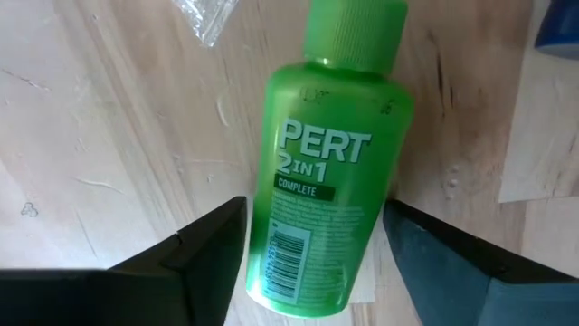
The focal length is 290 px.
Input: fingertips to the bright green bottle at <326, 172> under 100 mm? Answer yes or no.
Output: Yes.
